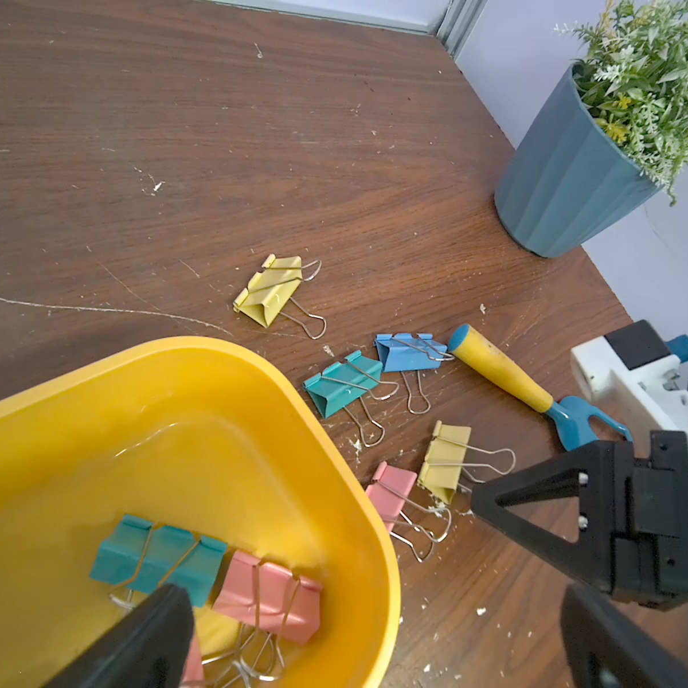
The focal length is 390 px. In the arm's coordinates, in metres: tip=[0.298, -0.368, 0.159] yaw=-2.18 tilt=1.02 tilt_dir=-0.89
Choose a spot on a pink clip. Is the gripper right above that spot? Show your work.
Pink clip: at (288, 595)
Going straight down, the gripper lands at: (270, 591)
Offset right in the picture ≈ 0.009 m
Offset up in the picture ≈ -0.001 m
Picture right, in the arm's axes = (cos(yaw), sin(yaw)) = (cos(-2.18), sin(-2.18)) = (-0.572, -0.820)
Picture up, in the arm's axes = (-sin(yaw), cos(yaw)) = (0.820, -0.572)
Move = offset right × picture right + offset up × picture up = 0.009 × (-0.572, -0.820) + (-0.001) × (0.820, -0.572) = (-0.006, -0.007) m
New position = tip + move = (0.298, -0.368) + (-0.006, -0.007) = (0.292, -0.375) m
Distance to move = √((-0.006)² + (-0.007)²) = 0.009 m
Lined up (within 0.02 m)? 0.009 < 0.02, so yes
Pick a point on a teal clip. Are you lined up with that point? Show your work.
Teal clip: at (349, 378)
Going straight down, the gripper lands at: (270, 591)
Offset right in the picture ≈ 0.039 m
Offset up in the picture ≈ 0.119 m
Picture right, in the arm's axes = (cos(yaw), sin(yaw)) = (cos(-2.18), sin(-2.18)) = (-0.572, -0.820)
Picture up, in the arm's axes = (-sin(yaw), cos(yaw)) = (0.820, -0.572)
Move = offset right × picture right + offset up × picture up = 0.039 × (-0.572, -0.820) + 0.119 × (0.820, -0.572) = (0.075, -0.100) m
New position = tip + move = (0.298, -0.368) + (0.075, -0.100) = (0.373, -0.468) m
Distance to move = √(0.075² + (-0.100)²) = 0.125 m
Lined up (within 0.02 m)? 0.125 ≥ 0.02, so no
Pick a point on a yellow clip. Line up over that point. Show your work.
Yellow clip: at (273, 285)
Going straight down, the gripper lands at: (270, 591)
Offset right in the picture ≈ -0.020 m
Offset up in the picture ≈ 0.170 m
Picture right, in the arm's axes = (cos(yaw), sin(yaw)) = (cos(-2.18), sin(-2.18)) = (-0.572, -0.820)
Picture up, in the arm's axes = (-sin(yaw), cos(yaw)) = (0.820, -0.572)
Move = offset right × picture right + offset up × picture up = -0.020 × (-0.572, -0.820) + 0.170 × (0.820, -0.572) = (0.151, -0.081) m
New position = tip + move = (0.298, -0.368) + (0.151, -0.081) = (0.449, -0.449) m
Distance to move = √(0.151² + (-0.081)²) = 0.171 m
Lined up before the move (within 0.02 m)? 0.171 ≥ 0.02, so no
